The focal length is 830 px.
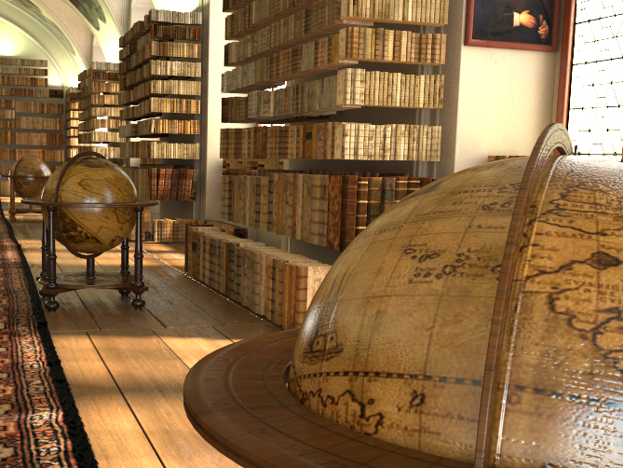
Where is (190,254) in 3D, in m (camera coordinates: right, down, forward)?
(-1.44, 0.24, 9.76)

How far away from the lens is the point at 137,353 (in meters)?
5.76

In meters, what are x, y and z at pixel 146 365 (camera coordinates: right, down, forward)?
(-1.10, 0.88, 5.43)

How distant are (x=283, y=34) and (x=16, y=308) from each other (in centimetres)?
349

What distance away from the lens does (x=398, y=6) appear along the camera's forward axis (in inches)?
256

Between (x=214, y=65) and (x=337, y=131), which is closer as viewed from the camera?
(x=337, y=131)

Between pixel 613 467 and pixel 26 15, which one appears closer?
pixel 613 467

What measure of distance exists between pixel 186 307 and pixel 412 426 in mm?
6729

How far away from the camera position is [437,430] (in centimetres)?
112

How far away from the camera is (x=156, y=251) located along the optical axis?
12517 mm

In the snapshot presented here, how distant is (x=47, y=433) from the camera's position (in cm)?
393

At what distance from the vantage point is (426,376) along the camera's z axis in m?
1.14

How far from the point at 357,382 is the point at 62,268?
9436 mm

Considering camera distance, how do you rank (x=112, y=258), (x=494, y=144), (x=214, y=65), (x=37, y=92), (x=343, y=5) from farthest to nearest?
(x=37, y=92)
(x=214, y=65)
(x=112, y=258)
(x=494, y=144)
(x=343, y=5)

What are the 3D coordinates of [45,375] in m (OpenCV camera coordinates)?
(-1.65, 0.88, 4.99)

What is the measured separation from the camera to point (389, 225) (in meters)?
1.37

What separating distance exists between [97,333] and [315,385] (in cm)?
539

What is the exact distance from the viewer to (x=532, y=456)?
1.07m

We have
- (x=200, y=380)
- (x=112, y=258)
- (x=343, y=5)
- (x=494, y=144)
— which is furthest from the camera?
(x=112, y=258)

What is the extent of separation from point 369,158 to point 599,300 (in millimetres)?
5457

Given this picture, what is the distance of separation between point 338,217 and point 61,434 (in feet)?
10.4

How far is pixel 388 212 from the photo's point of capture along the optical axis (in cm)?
145
